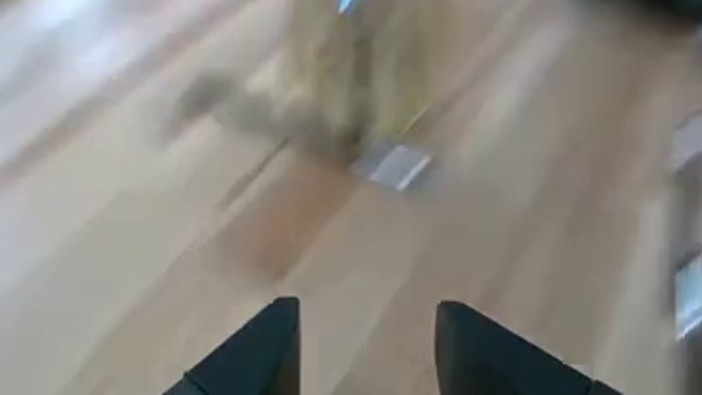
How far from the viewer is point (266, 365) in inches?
3.00

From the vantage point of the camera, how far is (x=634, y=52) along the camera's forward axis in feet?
1.423

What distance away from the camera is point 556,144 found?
35.9 centimetres

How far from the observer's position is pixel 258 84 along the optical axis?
1.163ft

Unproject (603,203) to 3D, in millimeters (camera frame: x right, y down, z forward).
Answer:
(133, 3, 333)

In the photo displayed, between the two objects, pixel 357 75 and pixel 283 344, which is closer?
pixel 283 344

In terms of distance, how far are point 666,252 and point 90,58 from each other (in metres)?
0.328

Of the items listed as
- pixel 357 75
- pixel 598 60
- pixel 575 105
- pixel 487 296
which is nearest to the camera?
pixel 487 296

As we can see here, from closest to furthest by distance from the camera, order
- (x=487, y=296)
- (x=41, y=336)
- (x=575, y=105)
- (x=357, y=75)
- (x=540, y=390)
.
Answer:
(x=540, y=390), (x=41, y=336), (x=487, y=296), (x=357, y=75), (x=575, y=105)

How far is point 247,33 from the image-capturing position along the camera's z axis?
0.386 metres

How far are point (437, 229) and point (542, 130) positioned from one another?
10.7cm

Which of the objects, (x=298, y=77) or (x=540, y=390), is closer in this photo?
(x=540, y=390)

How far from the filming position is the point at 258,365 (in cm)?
7.6

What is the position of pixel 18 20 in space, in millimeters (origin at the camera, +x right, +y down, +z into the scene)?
(-199, -106, 362)

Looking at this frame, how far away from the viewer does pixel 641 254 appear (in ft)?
1.025

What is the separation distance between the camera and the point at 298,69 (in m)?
0.337

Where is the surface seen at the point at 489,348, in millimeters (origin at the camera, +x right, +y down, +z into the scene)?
(19, 21, 86)

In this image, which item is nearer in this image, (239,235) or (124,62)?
(239,235)

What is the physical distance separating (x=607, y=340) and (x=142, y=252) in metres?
0.210

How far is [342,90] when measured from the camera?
34.7cm

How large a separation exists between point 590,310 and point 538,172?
86 millimetres

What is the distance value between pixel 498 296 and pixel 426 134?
0.349 ft

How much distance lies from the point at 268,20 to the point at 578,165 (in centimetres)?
21.0
